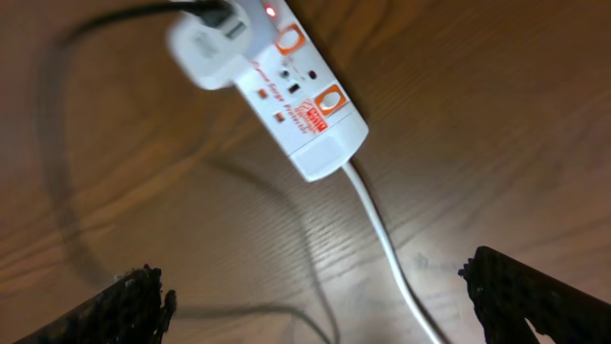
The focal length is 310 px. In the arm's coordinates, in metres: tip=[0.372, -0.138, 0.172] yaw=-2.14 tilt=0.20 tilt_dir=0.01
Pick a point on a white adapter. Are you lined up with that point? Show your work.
White adapter: at (206, 43)
Going straight down, the gripper lands at: (326, 162)
Gap right in the image ≈ -0.079 m
Gap up in the image ≈ 0.087 m
Image right, in the arm's axes = (cos(yaw), sin(yaw)) = (cos(-2.14), sin(-2.14)) = (-0.539, -0.842)
Image up, in the arm's axes = (-sin(yaw), cos(yaw)) = (0.842, -0.539)
Move = gap right · image right + gap up · image up = -0.079 · (-0.539, -0.842) + 0.087 · (0.842, -0.539) = (0.116, 0.020) m
Target = tip + move = (0.372, -0.138) + (0.116, 0.020) = (0.488, -0.118) m
Distance to move = √(0.116² + 0.020²) = 0.118 m
Lined up (within 0.02 m)? 0.118 ≥ 0.02, so no
